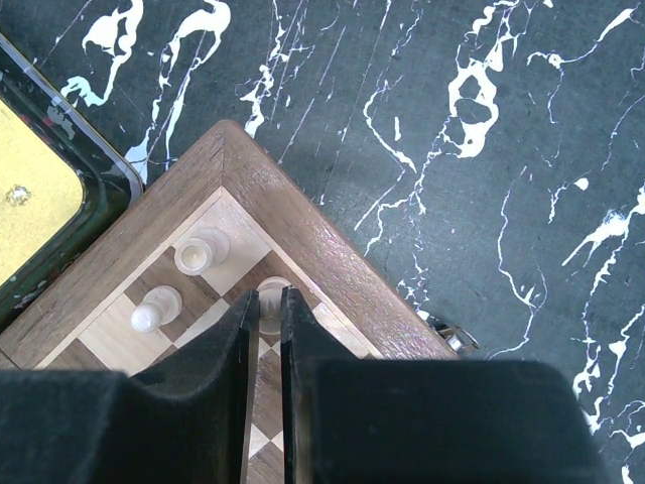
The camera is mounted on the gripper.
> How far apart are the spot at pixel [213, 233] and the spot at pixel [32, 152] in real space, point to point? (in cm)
about 9.9 cm
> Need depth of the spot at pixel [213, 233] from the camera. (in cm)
about 17.6 cm
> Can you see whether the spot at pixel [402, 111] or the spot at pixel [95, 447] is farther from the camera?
the spot at pixel [402, 111]
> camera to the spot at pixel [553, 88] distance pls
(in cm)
about 20.7 cm
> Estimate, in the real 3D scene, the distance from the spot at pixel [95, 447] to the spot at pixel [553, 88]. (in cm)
about 23.0 cm
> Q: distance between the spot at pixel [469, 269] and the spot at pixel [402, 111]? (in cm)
about 8.1 cm
